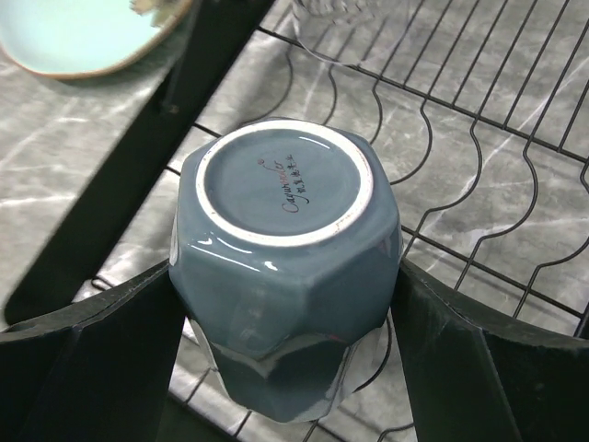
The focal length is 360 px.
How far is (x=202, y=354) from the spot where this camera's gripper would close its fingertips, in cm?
13.9

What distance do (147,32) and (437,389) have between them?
337 millimetres

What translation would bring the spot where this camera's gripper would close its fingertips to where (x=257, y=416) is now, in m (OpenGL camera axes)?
(-0.023, -0.110, -0.085)

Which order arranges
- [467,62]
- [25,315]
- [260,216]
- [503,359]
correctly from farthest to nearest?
[467,62]
[25,315]
[260,216]
[503,359]

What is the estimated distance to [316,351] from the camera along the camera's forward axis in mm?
104

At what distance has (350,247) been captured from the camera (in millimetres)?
90

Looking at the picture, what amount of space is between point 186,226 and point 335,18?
0.878ft

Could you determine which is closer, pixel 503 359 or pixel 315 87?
pixel 503 359

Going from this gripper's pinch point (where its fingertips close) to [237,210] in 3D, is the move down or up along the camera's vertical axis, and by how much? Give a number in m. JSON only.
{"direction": "up", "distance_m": 0.021}

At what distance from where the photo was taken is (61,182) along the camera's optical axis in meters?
0.295

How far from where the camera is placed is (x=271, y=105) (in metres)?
0.285

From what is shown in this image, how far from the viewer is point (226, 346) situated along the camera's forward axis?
104 millimetres

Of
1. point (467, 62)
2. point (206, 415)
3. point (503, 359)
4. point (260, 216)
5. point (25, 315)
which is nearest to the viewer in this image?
point (503, 359)

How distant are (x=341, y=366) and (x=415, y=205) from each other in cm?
16.0

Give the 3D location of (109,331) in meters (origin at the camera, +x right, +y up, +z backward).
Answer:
(-0.045, -0.027, -0.085)

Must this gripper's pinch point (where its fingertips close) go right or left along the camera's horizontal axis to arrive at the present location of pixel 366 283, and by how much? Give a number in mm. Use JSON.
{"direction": "right", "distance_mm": 23}

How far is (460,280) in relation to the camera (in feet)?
0.776

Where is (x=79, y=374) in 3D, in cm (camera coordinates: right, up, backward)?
(-4.6, -3.2, -7.4)

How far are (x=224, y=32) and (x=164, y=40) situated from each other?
10.4 centimetres

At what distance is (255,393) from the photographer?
4.80 inches

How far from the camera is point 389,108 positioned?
27.1cm

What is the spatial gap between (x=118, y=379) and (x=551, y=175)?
10.85 inches

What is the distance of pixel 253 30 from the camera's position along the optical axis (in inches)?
10.61

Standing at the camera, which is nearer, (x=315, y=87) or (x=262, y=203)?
(x=262, y=203)

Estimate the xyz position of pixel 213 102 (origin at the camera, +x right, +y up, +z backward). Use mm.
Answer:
(-71, 94, -293)

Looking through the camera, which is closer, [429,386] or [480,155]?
[429,386]

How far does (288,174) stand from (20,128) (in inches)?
12.90
